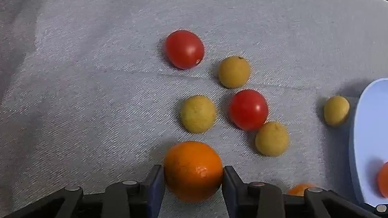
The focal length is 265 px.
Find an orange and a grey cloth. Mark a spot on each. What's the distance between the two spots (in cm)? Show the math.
Orange: at (193, 170), depth: about 14.0 cm
Grey cloth: at (42, 84), depth: about 18.3 cm
Gap in the image plane: about 13.1 cm
Depth gap = 18.3 - 14.0 = 4.3 cm
Total distance = sqrt(gap in the image plane^2 + depth gap^2) = sqrt(13.1^2 + 4.3^2) = 13.8 cm
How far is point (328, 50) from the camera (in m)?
0.269
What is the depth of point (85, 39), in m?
0.216
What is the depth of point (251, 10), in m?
0.270
